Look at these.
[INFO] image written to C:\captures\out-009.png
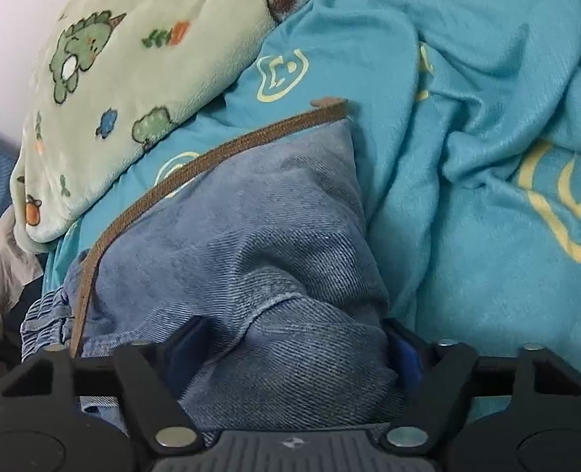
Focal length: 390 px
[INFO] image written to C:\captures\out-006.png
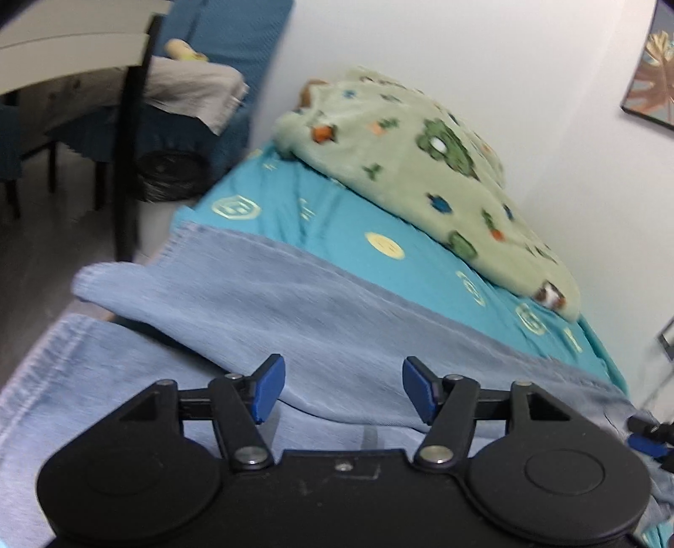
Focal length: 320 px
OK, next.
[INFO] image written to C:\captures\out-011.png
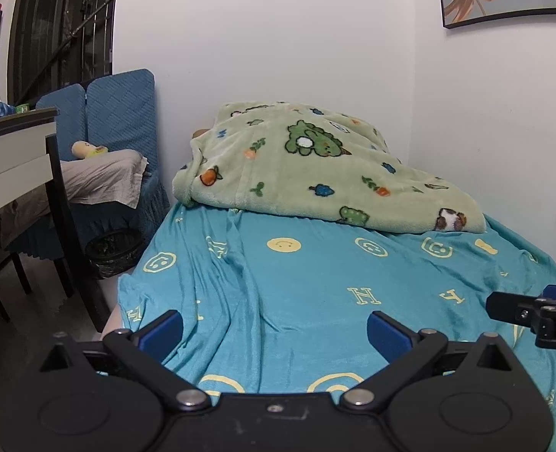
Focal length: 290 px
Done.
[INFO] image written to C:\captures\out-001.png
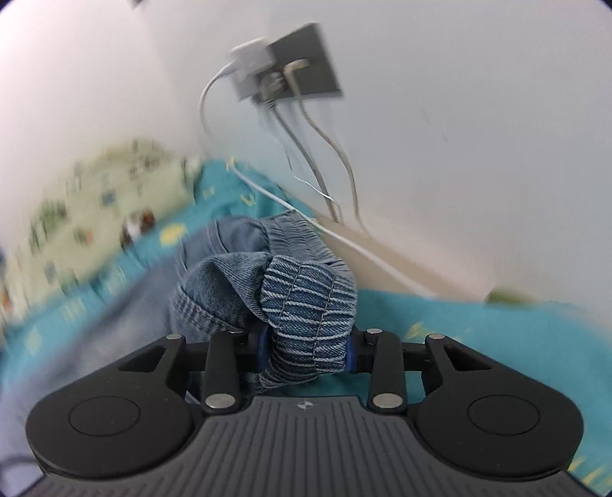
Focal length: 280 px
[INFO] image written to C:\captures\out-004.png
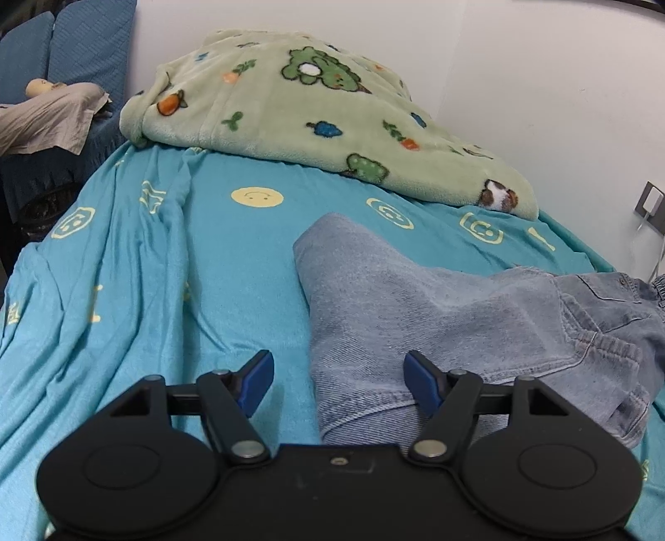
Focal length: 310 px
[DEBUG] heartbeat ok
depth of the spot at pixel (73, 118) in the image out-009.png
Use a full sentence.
The depth at the spot at pixel (73, 118) in the image out-009.png is 0.567 metres.
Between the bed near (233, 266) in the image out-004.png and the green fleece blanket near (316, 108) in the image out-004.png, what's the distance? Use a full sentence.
The distance from the bed near (233, 266) in the image out-004.png to the green fleece blanket near (316, 108) in the image out-004.png is 0.391 metres.
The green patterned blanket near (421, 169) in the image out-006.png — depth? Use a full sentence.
From the lens, the green patterned blanket near (421, 169) in the image out-006.png is about 0.658 metres away.
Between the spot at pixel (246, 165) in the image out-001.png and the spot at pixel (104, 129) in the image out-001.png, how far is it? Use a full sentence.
From the spot at pixel (104, 129) in the image out-001.png to the spot at pixel (246, 165) in the image out-001.png it is 0.889 metres.
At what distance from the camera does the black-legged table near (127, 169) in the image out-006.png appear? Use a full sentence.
The black-legged table near (127, 169) in the image out-006.png lies at roughly 0.581 metres from the camera.
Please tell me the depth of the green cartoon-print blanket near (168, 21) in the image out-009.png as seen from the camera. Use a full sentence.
The range from the camera to the green cartoon-print blanket near (168, 21) in the image out-009.png is 0.479 metres.
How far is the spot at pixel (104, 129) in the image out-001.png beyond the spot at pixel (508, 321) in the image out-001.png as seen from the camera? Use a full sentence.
The distance from the camera to the spot at pixel (104, 129) in the image out-001.png exceeds that to the spot at pixel (508, 321) in the image out-001.png by 0.825 metres.
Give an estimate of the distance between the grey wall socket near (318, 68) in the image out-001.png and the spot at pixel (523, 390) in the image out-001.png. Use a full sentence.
In the real scene, the grey wall socket near (318, 68) in the image out-001.png and the spot at pixel (523, 390) in the image out-001.png are separated by 0.333 metres, point to point.
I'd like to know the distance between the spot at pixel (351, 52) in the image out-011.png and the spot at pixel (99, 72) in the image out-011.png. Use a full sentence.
The distance of the spot at pixel (351, 52) in the image out-011.png from the spot at pixel (99, 72) in the image out-011.png is about 1.286 metres.
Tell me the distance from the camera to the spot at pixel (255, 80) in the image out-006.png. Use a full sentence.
Looking through the camera, the spot at pixel (255, 80) in the image out-006.png is about 0.948 metres away.
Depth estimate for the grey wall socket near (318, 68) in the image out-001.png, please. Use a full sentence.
The picture puts the grey wall socket near (318, 68) in the image out-001.png at a depth of 0.276 metres.
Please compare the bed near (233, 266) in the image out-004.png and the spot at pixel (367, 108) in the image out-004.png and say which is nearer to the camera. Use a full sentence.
Of the spot at pixel (367, 108) in the image out-004.png and the bed near (233, 266) in the image out-004.png, the one nearer the lens is the bed near (233, 266) in the image out-004.png.
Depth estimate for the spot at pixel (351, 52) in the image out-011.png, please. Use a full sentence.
The picture puts the spot at pixel (351, 52) in the image out-011.png at a depth of 1.165 metres.
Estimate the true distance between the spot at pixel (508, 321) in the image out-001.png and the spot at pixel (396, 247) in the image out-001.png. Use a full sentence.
The estimated distance from the spot at pixel (396, 247) in the image out-001.png to the spot at pixel (508, 321) in the image out-001.png is 0.211 metres.
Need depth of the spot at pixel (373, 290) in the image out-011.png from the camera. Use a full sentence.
From the lens, the spot at pixel (373, 290) in the image out-011.png is about 0.446 metres away.
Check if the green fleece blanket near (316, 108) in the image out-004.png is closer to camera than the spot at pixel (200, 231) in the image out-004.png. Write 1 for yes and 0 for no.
0
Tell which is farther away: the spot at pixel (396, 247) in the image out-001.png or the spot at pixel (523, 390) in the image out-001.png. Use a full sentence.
Between the spot at pixel (396, 247) in the image out-001.png and the spot at pixel (523, 390) in the image out-001.png, the greater distance from the camera belongs to the spot at pixel (396, 247) in the image out-001.png.
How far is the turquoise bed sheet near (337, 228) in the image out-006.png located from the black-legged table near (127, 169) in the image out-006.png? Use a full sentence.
A straight line from the turquoise bed sheet near (337, 228) in the image out-006.png to the black-legged table near (127, 169) in the image out-006.png would be 0.551 metres long.
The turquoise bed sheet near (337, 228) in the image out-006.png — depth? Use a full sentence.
In camera coordinates, the turquoise bed sheet near (337, 228) in the image out-006.png has a depth of 0.511 metres.
